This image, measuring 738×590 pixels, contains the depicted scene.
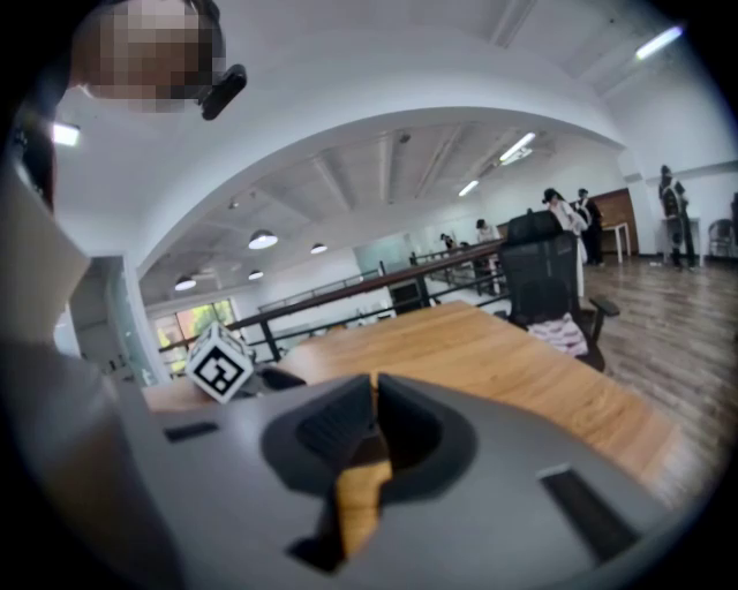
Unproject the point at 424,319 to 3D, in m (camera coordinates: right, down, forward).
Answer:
(0.240, 0.147, 0.803)

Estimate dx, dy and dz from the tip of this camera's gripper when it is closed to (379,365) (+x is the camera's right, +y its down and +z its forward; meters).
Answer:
(0.024, 0.196, 0.426)

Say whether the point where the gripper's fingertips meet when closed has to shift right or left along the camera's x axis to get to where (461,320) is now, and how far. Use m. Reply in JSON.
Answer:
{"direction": "right", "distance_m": 0.366}

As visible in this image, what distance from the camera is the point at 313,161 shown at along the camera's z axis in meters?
3.067

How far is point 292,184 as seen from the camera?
3558 millimetres

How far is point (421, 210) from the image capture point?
18.975ft

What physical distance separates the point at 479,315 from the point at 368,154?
422.1 centimetres

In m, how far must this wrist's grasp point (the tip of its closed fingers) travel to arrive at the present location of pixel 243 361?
0.179

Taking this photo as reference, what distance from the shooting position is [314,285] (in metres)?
6.311

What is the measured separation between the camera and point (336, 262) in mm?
6282

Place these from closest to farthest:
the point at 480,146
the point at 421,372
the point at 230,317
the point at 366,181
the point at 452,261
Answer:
the point at 421,372 → the point at 452,261 → the point at 480,146 → the point at 366,181 → the point at 230,317

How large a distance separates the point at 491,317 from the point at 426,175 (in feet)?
17.688

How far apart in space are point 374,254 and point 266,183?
427.2 centimetres

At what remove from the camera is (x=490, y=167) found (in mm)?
3425

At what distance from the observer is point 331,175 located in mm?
3764

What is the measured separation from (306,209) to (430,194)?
4.310m

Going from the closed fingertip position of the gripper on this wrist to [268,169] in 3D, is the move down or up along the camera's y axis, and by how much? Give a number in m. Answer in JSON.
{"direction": "up", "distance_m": 1.049}

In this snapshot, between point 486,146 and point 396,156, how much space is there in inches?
91.84

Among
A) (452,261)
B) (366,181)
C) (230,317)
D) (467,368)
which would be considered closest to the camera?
(467,368)

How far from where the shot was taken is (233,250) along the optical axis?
515.9 centimetres

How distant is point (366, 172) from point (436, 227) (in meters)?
3.109

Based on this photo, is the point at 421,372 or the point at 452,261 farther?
the point at 452,261

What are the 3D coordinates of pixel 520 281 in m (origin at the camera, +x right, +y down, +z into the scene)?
(0.885, -0.045, 0.869)

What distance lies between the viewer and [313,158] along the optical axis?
296.0 cm

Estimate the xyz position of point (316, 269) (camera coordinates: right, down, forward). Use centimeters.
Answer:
(-216.8, -75.1, 625.3)

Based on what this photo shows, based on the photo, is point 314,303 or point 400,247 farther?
point 400,247
